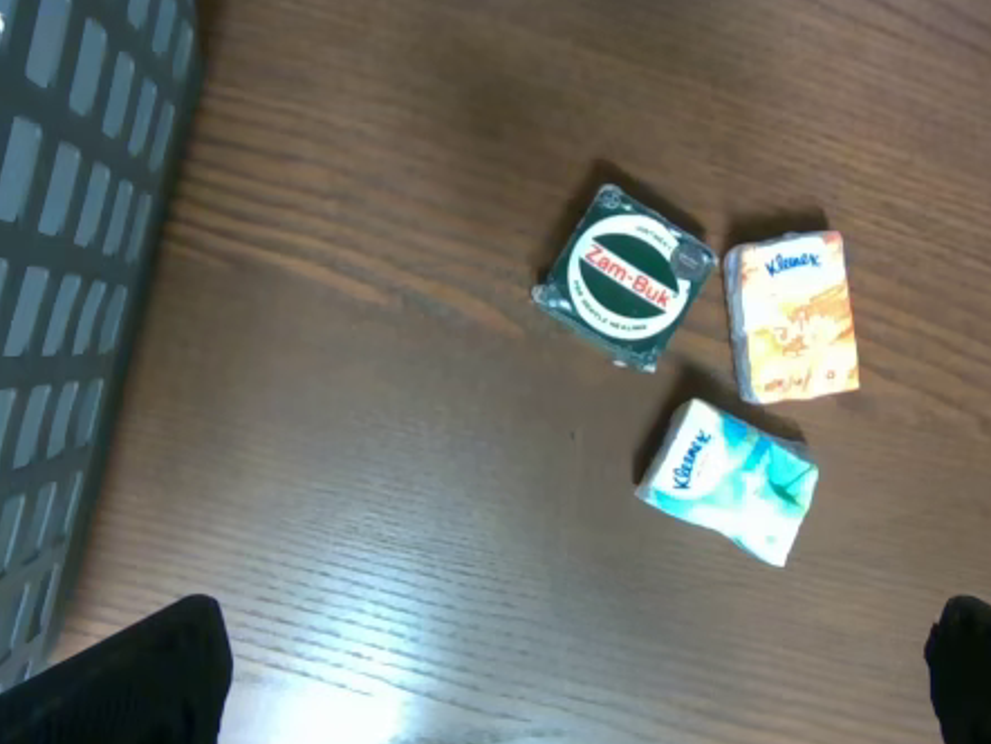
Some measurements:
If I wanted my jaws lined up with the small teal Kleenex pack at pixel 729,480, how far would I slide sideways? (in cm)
right: 7.0 centimeters
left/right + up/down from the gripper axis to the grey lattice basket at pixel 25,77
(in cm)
left: 13.5 centimeters, up: 6.2 centimeters
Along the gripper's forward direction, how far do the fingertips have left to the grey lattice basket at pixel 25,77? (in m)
roughly 0.122 meters
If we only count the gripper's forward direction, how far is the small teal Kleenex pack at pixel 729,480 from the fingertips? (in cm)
roughly 20.0 centimeters
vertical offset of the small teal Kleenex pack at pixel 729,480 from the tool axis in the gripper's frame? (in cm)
down: 10.8 centimeters
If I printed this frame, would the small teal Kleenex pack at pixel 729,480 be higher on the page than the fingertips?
yes
